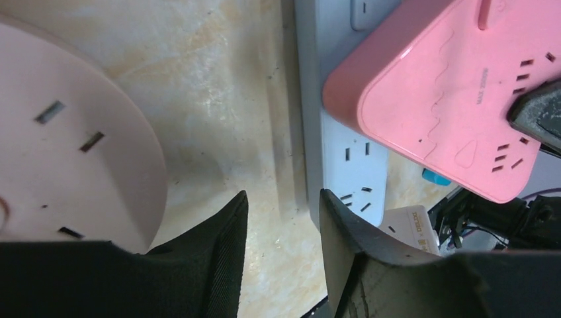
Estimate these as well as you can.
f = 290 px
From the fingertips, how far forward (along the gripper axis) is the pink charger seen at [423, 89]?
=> Approx. 0.021 meters.
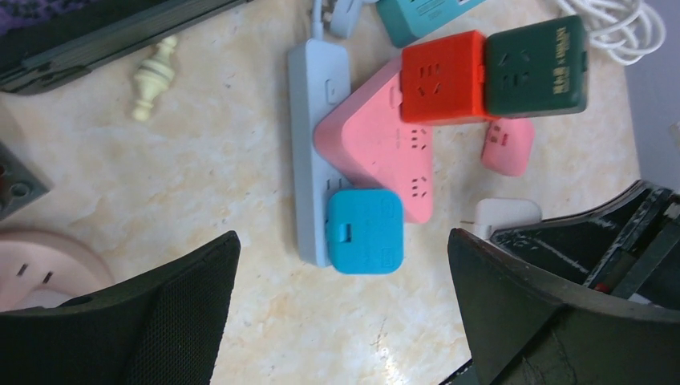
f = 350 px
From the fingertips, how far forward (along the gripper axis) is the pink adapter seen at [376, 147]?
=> Approx. 0.112 meters.
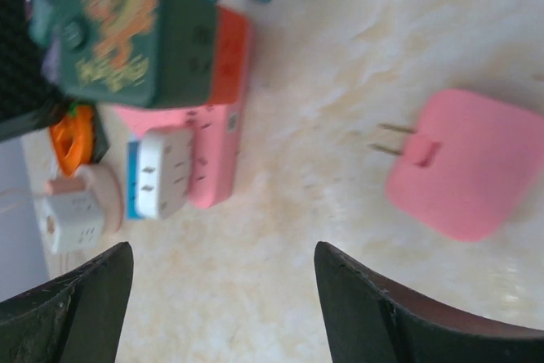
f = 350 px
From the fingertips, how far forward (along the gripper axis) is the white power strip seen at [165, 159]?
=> Approx. 0.091 meters.
